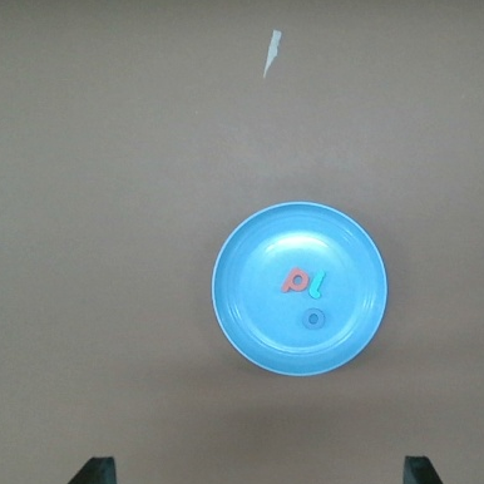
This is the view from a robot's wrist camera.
Q1. Advance the TCP 100 cm along its approach direction: would it remain short of the blue plate @ column 257, row 322?
A1. Nope.

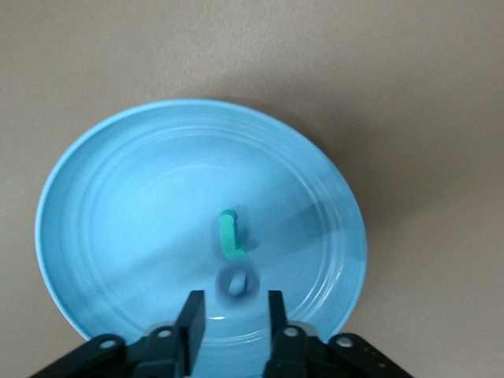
Q2. Advance the TCP 1.5 cm along its approach direction: would it remain short of the blue plate @ column 102, row 197?
A2. Yep.

